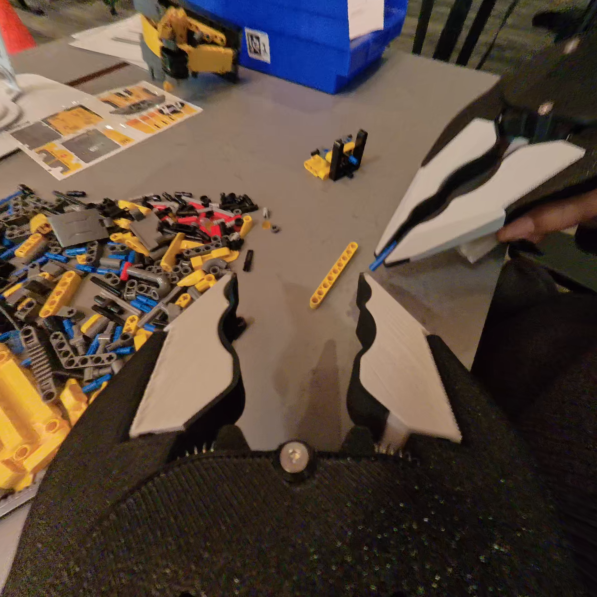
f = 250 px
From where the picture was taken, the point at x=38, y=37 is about 2253 mm away.
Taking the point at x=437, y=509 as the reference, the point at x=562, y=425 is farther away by 73 mm.
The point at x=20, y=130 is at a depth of 290 mm.
